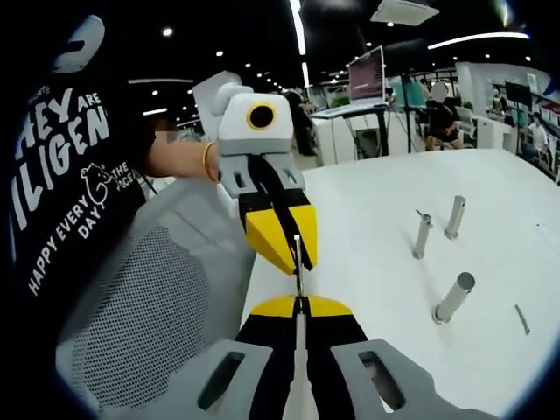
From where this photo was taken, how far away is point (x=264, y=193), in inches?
~5.5 in
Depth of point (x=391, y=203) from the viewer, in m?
~0.316 m
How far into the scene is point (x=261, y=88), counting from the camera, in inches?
~173.5 in
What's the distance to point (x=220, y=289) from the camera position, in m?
~0.257 m
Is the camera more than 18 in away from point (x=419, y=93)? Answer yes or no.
Yes
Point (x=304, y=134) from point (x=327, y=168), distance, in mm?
~3217 mm
